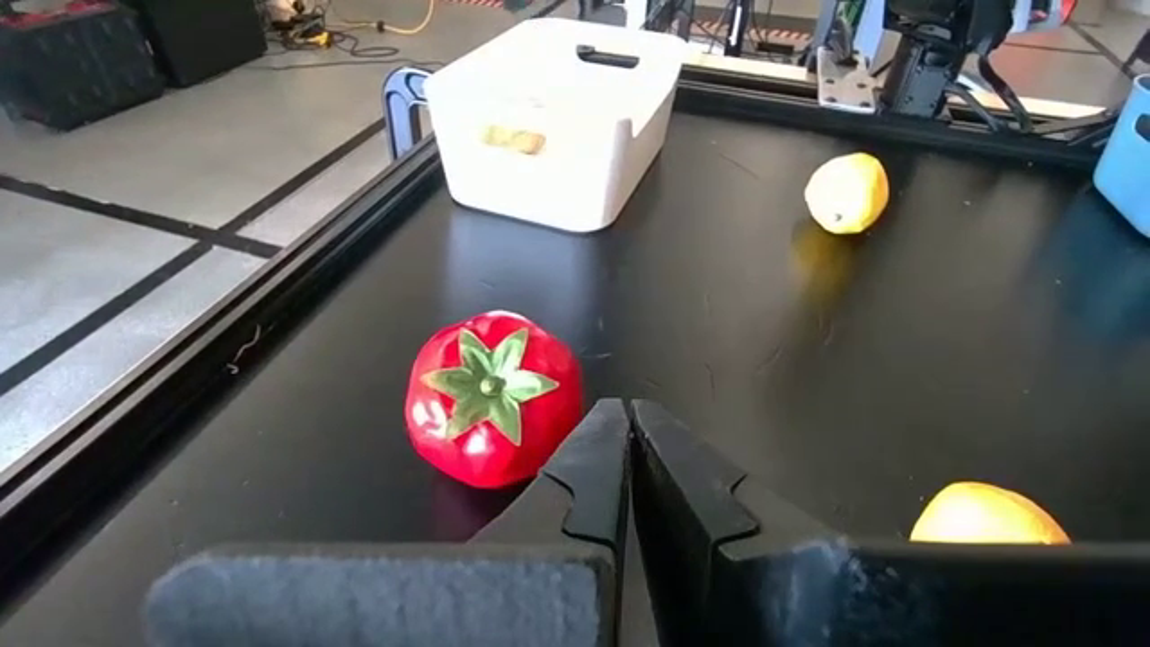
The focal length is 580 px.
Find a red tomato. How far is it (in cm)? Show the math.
Location: (493, 410)
Opposite edges: (444, 469), (538, 327)
Span in pixels = √((538 − 444)² + (469 − 327)²) = 170 px
Physical span ≈ 6.4 cm
Distance from the camera = focal length × physical span / span in pixels = 580 × 6.4 / 170 = 21.8 cm
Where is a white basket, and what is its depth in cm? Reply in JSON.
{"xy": [548, 119], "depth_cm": 34.8}
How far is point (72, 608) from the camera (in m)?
0.206
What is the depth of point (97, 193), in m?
2.085
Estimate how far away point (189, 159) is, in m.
2.300
